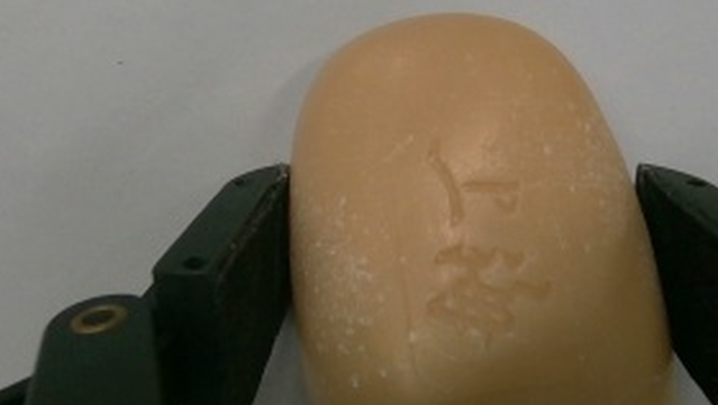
Okay, the spot at [6, 55] versus the spot at [647, 319]: which one's closer to the camera? Answer: the spot at [647, 319]
Give the depth of the spot at [650, 24] relative to the camera. [inches] A rough figure will do. Say it as you would aloud. Answer: five inches
how far is it the spot at [6, 55] to the spot at [455, 157]
[inches] A rough figure will do. Say it as you would aloud. Answer: four inches
What's the depth to the spot at [575, 367] (inches)? A rough figure will do. Say it as you would aloud. Answer: three inches
Straight-line distance, the spot at [575, 367] to the spot at [650, 24] (inches)? A rough figure will do. Say it as you would aloud. Answer: four inches
how much deeper in the frame is the spot at [503, 11] than the spot at [455, 157]
[inches] A rough figure will do. Say it as you would aloud. Answer: two inches
Estimate how far from the lens the spot at [321, 367] is. [inches] A rough figure will do. Say it as you would aloud. Answer: three inches
